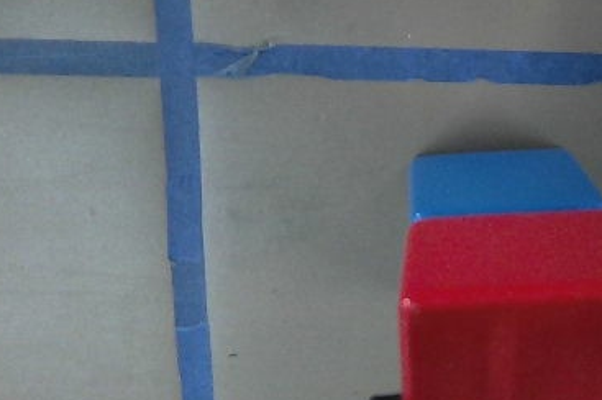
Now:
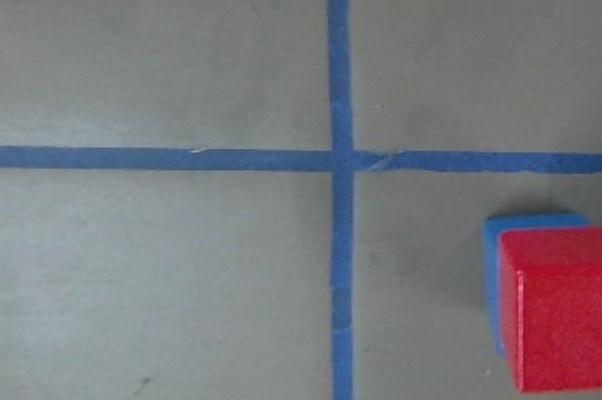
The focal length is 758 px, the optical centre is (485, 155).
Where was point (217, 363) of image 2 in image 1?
[0, 375]
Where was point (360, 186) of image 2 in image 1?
[207, 100]
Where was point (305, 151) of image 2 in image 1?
[113, 43]
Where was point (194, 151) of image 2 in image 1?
out of view
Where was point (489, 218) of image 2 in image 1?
[421, 155]
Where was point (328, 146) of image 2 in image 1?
[152, 35]
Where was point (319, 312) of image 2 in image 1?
[154, 300]
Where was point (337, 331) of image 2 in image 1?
[185, 329]
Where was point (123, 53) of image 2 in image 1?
out of view
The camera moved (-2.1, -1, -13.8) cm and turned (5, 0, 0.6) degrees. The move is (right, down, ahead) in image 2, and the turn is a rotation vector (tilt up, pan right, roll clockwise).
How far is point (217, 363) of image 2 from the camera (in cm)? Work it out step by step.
Match in image 1: (0, 375)
Lens distortion: small
With the camera's turn undone = (0, 375) rotated by (-5, 0, -0.6) degrees = (-12, 454)
Shift in x = -12 - 217 = -229 px
Pixels from centre = -12 - 485 = -497 px
Depth = (focal length × move right - pixels from centre × move ahead) / shift = (758 × (-2.1) - (-497) × (-13.8)) / (-229) = (-1591.8 - 6858.6) / (-229) = -8450.4 / (-229) = 36.9 cm
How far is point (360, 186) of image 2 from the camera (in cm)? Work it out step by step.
Match in image 1: (207, 100)
Lens distortion: small
With the camera's turn undone = (207, 100) rotated by (-5, 0, -0.6) degrees = (207, 169)
Shift in x = 207 - 360 = -153 px
Pixels from centre = 207 - 485 = -278 px
Depth = (focal length × move right - pixels from centre × move ahead) / shift = (758 × (-2.1) - (-278) × (-13.8)) / (-153) = (-1591.8 - 3836.4) / (-153) = -5428.2 / (-153) = 35.5 cm
